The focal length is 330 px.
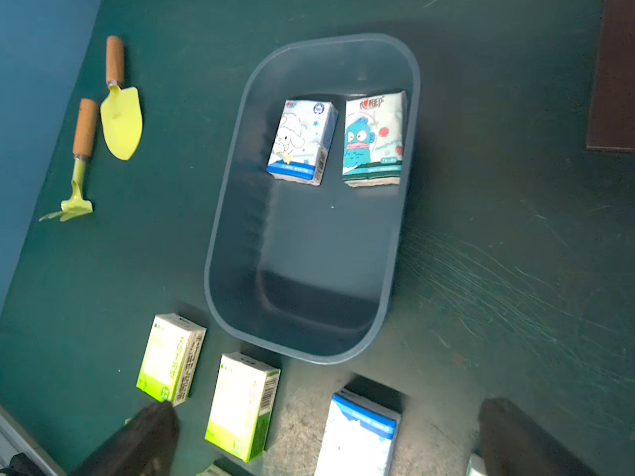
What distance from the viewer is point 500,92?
283mm

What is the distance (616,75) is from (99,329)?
0.593 m

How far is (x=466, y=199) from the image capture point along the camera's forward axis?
0.280 metres

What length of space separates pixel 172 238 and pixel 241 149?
0.165 metres

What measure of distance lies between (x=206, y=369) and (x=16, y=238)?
1.431 feet

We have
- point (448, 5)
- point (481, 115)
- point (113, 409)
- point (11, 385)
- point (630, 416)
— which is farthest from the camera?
point (11, 385)

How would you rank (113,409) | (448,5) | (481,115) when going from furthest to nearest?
1. (113,409)
2. (448,5)
3. (481,115)

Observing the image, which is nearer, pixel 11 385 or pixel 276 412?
pixel 276 412

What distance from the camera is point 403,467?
0.266 metres

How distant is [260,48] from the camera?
40.4 cm

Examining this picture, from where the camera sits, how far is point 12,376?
498mm

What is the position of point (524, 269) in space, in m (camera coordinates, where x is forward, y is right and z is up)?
(0.255, 0.160, -0.023)

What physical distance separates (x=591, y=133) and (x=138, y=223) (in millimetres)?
486

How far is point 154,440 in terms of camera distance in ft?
0.280

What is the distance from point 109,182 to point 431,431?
49.7 centimetres

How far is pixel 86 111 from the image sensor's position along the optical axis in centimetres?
49.8

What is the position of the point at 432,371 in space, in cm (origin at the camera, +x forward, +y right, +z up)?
(26.9, 9.4, -10.1)

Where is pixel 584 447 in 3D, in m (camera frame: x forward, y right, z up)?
(0.223, 0.181, -0.133)

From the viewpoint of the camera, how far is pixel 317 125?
315 mm

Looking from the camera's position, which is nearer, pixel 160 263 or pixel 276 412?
pixel 276 412

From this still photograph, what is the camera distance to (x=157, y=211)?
0.428m

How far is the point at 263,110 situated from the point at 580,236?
28.5 centimetres

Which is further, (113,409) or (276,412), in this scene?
(113,409)
